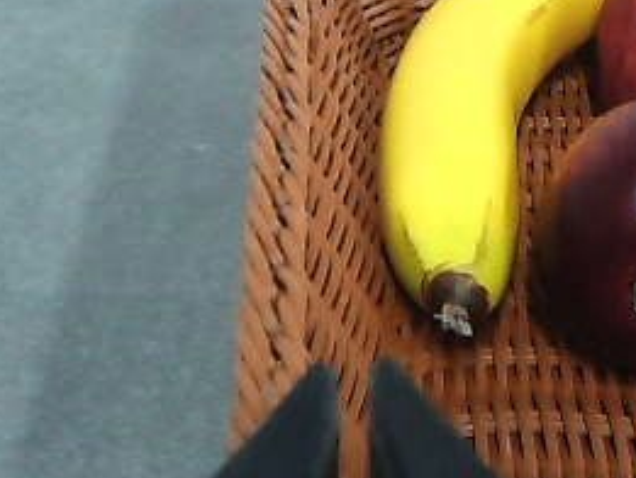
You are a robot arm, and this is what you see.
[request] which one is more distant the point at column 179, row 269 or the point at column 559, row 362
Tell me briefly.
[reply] Probably the point at column 179, row 269.
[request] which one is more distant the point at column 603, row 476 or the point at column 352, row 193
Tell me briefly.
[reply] Probably the point at column 352, row 193.
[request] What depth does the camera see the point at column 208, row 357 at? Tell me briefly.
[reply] Around 292mm.
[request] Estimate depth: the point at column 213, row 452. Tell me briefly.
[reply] Depth: 268mm.
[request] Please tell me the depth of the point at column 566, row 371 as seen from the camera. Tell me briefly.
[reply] Looks like 270mm.
